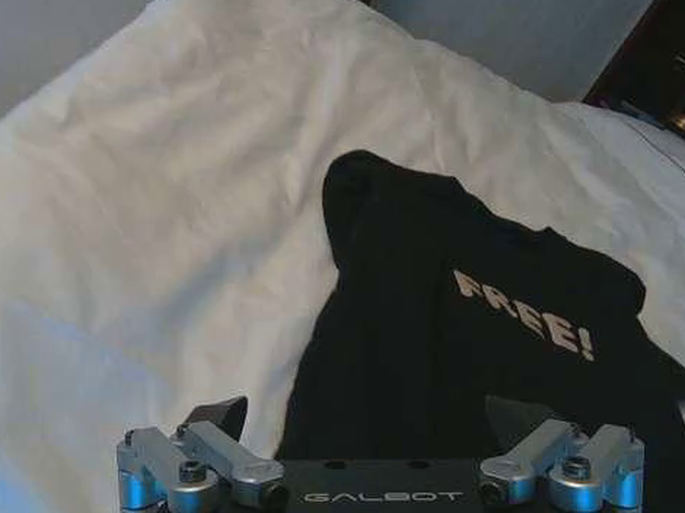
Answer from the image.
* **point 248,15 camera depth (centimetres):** 108.0
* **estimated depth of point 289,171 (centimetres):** 64.9
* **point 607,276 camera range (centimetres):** 72.2
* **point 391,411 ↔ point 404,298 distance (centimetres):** 13.1
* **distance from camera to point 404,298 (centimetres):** 51.1
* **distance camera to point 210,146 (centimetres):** 60.1
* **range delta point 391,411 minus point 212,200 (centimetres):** -12.7
